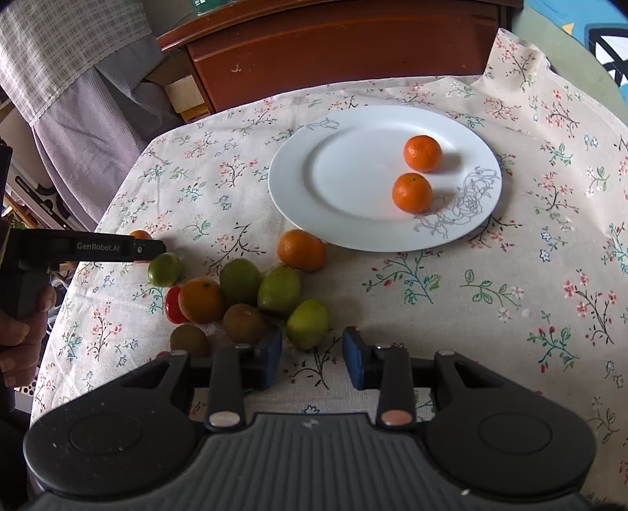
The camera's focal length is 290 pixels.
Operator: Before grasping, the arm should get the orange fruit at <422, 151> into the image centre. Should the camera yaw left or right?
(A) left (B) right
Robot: (B)
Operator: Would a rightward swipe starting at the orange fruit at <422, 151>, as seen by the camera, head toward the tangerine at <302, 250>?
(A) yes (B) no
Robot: (B)
